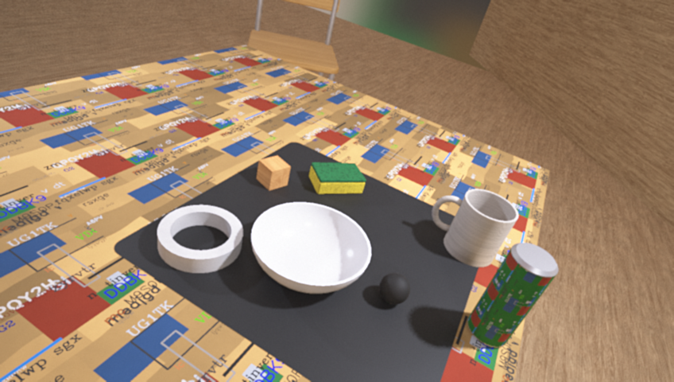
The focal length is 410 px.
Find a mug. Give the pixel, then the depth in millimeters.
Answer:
[475, 228], 604 millimeters

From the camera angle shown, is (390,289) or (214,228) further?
(214,228)

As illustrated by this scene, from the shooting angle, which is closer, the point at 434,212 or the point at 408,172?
the point at 434,212

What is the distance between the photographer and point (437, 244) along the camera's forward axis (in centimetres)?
66.1

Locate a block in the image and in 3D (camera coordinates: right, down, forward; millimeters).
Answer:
(273,173), at (-103, -29, 661)

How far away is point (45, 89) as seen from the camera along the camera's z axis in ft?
2.576

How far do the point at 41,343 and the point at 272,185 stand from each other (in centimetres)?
36.7

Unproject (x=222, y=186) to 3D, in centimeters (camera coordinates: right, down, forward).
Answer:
(-18.4, -0.7, 65.9)

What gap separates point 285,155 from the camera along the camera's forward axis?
783 millimetres

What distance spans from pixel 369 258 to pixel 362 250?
31 millimetres

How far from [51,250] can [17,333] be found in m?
0.114

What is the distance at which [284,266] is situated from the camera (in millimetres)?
542

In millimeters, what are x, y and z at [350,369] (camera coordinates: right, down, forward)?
(15, 193, 444)

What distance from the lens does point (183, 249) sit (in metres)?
0.499

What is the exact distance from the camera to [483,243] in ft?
2.003

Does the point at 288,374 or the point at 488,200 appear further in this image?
the point at 488,200

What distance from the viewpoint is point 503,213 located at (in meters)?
0.648

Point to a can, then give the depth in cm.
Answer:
(512, 294), 46.4 cm

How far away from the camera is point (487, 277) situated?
623 mm

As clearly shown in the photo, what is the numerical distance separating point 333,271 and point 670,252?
7.847 feet
